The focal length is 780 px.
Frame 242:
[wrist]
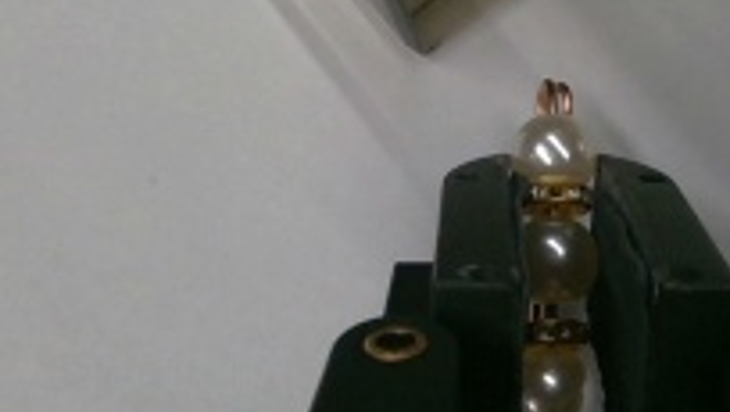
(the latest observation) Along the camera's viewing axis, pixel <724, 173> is 5in out.
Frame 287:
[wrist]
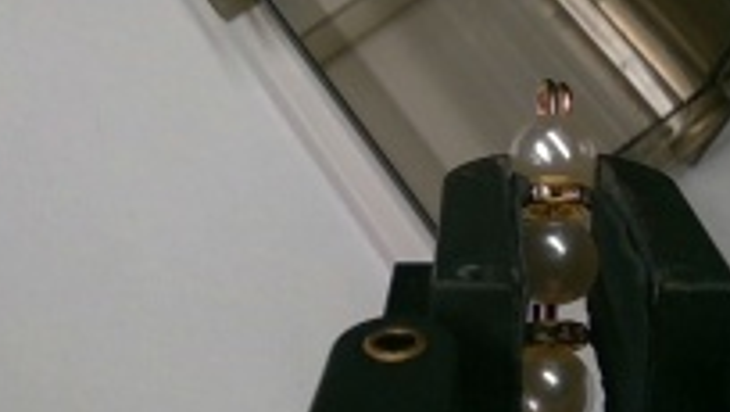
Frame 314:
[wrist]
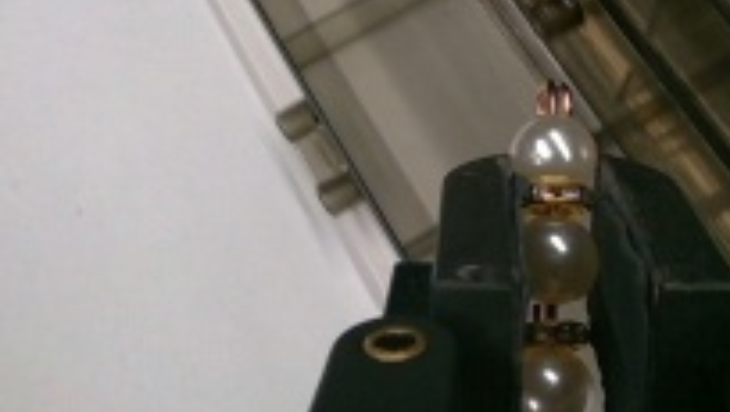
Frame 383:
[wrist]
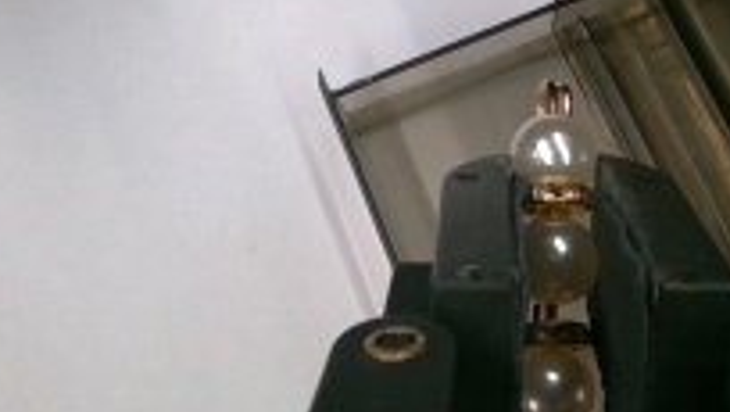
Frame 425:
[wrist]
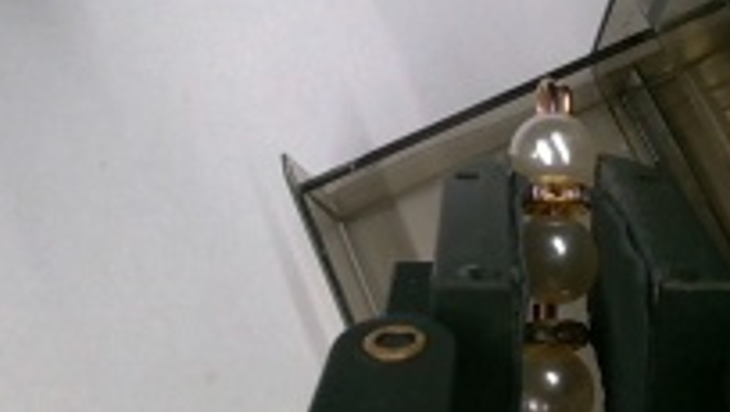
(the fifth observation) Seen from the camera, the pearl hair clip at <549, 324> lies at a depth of 4in.
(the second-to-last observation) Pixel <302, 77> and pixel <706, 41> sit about 5in from each other.
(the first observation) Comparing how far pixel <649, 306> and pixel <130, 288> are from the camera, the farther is pixel <130, 288>.
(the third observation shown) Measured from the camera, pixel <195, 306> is 9in away.
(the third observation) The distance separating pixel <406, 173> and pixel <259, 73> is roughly 2in.
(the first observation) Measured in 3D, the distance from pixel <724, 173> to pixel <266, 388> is 3in.
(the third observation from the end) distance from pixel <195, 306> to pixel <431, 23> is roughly 4in
